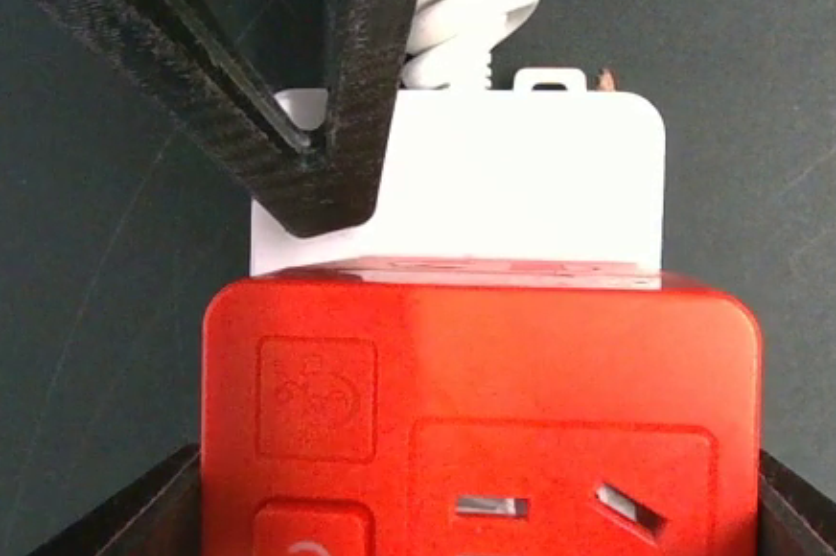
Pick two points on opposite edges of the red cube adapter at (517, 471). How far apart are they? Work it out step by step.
True size: about 5.8 cm
Opposite edges: (204, 471), (756, 471)
Apparent size = 756 - 204 = 552 px
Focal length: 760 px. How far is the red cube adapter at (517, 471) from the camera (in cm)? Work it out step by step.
Distance from the camera = focal length * true size / apparent size = 760 * 5.8 / 552 = 8.0 cm
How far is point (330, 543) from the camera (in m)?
0.078
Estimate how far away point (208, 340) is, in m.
0.081
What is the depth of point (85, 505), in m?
0.181
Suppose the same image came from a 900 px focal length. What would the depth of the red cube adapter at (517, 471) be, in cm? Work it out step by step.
Distance from the camera = focal length * true size / apparent size = 900 * 5.8 / 552 = 9.5 cm
